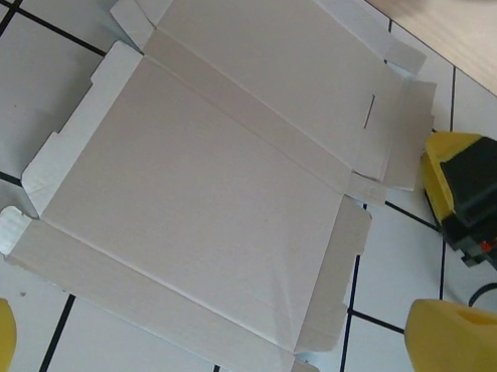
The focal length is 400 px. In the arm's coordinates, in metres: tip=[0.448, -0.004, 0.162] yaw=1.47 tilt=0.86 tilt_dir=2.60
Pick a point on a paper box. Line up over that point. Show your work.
Paper box: pixel (190, 190)
Going straight down, the gripper lands at: (85, 303)
Gap right in the picture ≈ 0.063 m
Gap up in the picture ≈ 0.073 m
Picture right, in the arm's axes = (cos(yaw), sin(yaw)) = (cos(1.47), sin(1.47)) = (0.101, 0.995)
Picture up, in the arm's axes = (-sin(yaw), cos(yaw)) = (-0.995, 0.101)
Move = gap right × picture right + gap up × picture up = 0.063 × (0.101, 0.995) + 0.073 × (-0.995, 0.101) = (-0.066, 0.070) m
Target = tip + move = (0.448, -0.004) + (-0.066, 0.070) = (0.382, 0.066) m
Distance to move = √((-0.066)² + 0.070²) = 0.096 m
Lined up before the move (within 0.02 m)? 0.096 ≥ 0.02, so no
